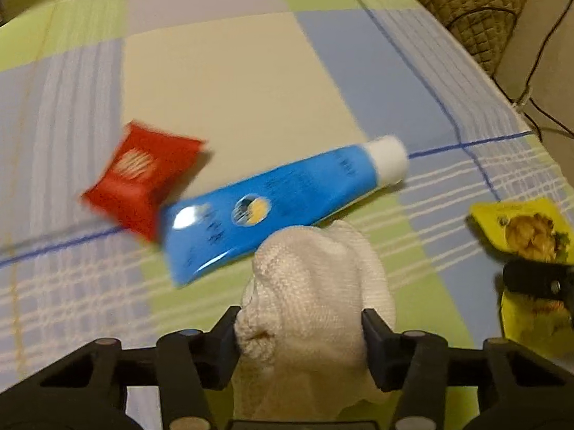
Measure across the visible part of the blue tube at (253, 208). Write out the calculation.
Actual size ≈ 14.0 cm
Edge pixels: (164, 251), (399, 141)
Apparent size = √((399 − 164)² + (251 − 141)²) = 259 px
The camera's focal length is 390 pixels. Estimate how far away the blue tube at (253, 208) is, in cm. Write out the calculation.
Depth = focal length × actual size ÷ apparent size = 390 × 14.0 ÷ 259 = 21.1 cm
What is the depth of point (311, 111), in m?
0.246
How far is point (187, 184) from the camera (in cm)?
20.4
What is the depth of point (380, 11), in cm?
33.0
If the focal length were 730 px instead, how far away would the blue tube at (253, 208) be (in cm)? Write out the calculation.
Depth = focal length × actual size ÷ apparent size = 730 × 14.0 ÷ 259 = 39.5 cm
